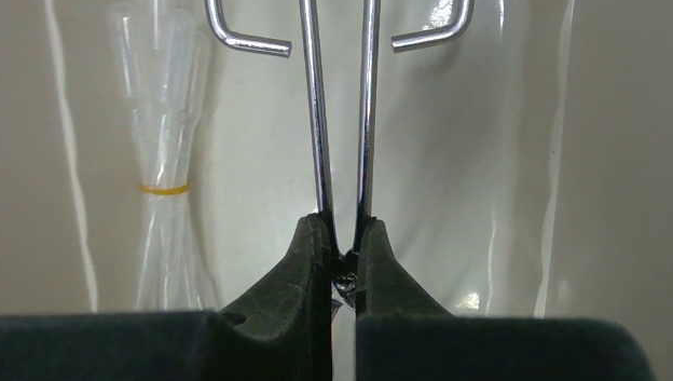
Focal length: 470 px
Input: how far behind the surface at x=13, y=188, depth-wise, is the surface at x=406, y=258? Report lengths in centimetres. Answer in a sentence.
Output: My estimate is 4cm.
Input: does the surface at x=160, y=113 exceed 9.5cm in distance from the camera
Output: Yes.
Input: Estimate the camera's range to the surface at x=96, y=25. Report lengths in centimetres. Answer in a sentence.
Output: The depth is 19cm.
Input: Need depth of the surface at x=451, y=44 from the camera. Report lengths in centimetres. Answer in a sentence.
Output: It's 18cm away.
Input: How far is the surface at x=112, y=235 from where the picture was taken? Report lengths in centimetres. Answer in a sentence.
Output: I'd say 21cm.
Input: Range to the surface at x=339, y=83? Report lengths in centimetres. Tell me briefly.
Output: Close to 19cm.
